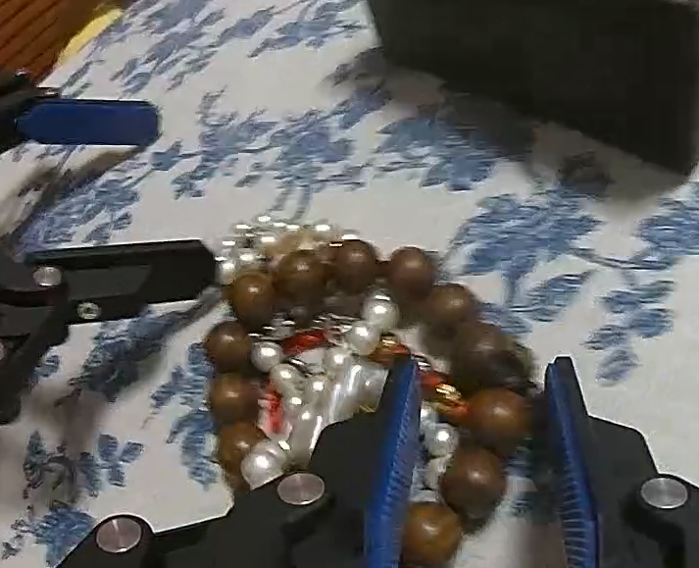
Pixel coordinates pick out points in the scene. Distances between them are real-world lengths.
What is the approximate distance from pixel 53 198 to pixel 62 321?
0.452ft

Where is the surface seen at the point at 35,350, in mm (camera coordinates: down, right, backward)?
(16, -73, -125)

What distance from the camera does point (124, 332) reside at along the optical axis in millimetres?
186

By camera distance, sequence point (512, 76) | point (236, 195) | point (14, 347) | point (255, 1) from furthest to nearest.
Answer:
point (255, 1)
point (236, 195)
point (512, 76)
point (14, 347)

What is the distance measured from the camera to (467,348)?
0.412 feet

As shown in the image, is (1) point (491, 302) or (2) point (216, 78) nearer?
(1) point (491, 302)

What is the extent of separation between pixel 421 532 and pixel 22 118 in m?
0.20

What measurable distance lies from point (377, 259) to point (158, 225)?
0.10 meters

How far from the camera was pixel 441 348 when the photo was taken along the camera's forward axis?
14.1 cm

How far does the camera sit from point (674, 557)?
0.200 feet

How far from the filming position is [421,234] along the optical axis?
0.17 meters

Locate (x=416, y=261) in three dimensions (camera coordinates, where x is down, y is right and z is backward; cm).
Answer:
(-0.5, 1.6, -14.6)

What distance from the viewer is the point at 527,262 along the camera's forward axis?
150 millimetres

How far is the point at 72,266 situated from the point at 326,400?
0.07m

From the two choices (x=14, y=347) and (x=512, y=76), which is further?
(x=512, y=76)

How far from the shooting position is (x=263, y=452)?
12.1cm

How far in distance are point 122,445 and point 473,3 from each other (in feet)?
0.53

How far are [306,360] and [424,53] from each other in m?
0.12

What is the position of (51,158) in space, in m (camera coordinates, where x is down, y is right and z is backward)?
(-0.057, -0.153, -0.274)

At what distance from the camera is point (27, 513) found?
0.524 feet

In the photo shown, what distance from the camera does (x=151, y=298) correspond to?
0.516 ft

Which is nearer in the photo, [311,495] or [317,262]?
[311,495]

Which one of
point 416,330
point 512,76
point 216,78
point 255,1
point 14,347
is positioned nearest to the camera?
point 14,347
